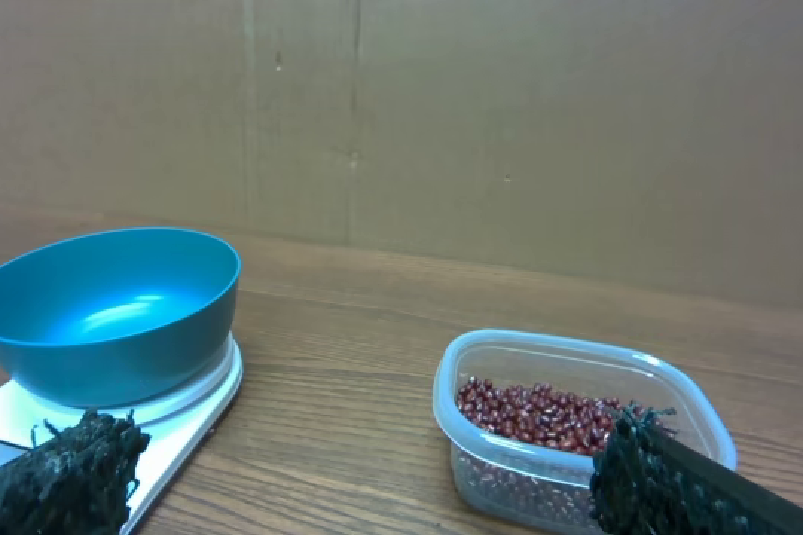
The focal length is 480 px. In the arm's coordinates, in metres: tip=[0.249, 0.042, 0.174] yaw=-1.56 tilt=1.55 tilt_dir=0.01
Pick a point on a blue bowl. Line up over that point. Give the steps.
Blue bowl: pixel (98, 317)
Spot straight below the gripper: below the image
Gap right in the image ≈ -0.214 m
Gap up in the image ≈ 0.253 m
Image right, in the arm's axes = (cos(yaw), sin(yaw)) = (cos(-1.56), sin(-1.56)) = (0.011, -1.000)
Image up, in the arm's axes = (-sin(yaw), cos(yaw)) = (1.000, 0.011)
Move = gap right × image right + gap up × image up = -0.214 × (0.011, -1.000) + 0.253 × (1.000, 0.011) = (0.251, 0.217) m
Target = tip + move = (0.249, 0.042) + (0.251, 0.217) = (0.500, 0.259) m
Length of the move = √(0.251² + 0.217²) = 0.332 m
Lined up before moving (within 0.02 m)? 0.332 ≥ 0.02, so no
